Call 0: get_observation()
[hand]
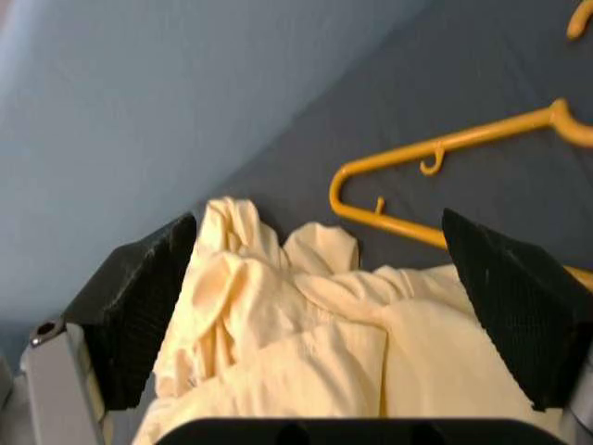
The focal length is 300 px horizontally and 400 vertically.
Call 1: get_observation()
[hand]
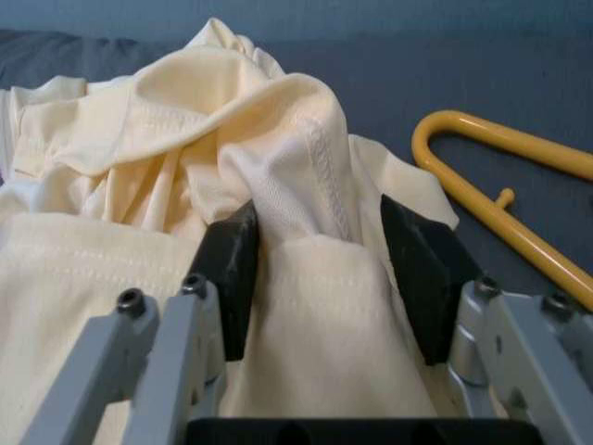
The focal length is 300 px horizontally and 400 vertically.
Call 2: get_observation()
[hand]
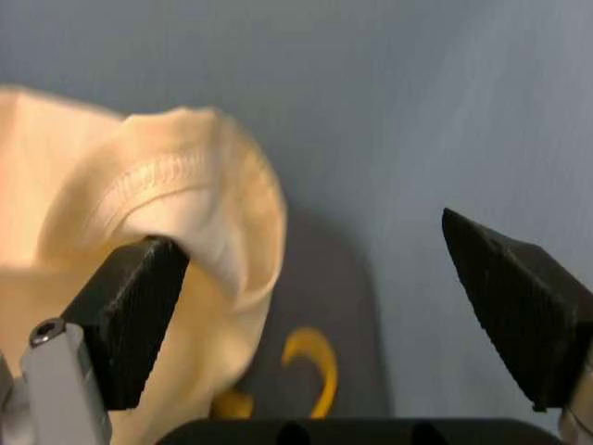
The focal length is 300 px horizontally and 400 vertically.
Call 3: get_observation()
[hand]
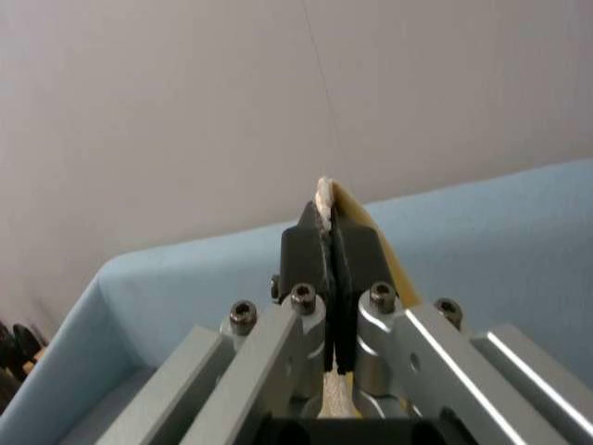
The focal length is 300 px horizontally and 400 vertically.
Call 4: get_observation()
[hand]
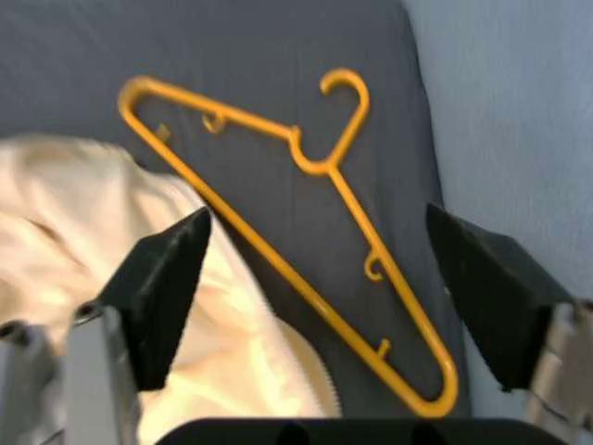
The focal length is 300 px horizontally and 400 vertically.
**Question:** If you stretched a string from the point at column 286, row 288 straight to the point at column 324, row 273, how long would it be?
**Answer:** 0.039 m.

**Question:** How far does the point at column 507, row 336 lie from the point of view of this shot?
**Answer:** 0.086 m.

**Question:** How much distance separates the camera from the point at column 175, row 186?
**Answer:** 0.286 m.

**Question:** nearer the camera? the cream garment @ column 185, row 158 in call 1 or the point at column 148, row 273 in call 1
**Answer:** The point at column 148, row 273 in call 1.

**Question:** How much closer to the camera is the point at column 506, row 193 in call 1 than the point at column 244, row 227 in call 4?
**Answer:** 0.132 m.

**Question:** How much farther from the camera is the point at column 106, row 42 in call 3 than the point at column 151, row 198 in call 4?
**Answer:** 0.561 m.

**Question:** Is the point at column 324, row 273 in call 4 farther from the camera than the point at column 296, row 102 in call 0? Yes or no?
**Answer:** No.

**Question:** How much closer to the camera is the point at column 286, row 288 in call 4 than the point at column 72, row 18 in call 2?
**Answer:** 0.059 m.

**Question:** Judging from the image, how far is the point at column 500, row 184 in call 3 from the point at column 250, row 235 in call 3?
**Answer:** 0.528 m.

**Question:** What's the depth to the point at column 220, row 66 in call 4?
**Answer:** 0.367 m.

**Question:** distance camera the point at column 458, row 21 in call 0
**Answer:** 0.322 m.

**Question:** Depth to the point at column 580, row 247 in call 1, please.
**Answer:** 0.155 m.

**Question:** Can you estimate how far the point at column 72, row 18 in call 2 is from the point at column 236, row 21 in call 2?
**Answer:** 0.195 m.

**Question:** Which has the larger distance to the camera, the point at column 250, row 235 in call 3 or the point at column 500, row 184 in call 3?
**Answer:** The point at column 250, row 235 in call 3.

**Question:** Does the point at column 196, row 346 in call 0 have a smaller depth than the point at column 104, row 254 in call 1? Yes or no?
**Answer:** No.

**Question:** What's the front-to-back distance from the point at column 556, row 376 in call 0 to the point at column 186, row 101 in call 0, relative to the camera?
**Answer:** 0.458 m.

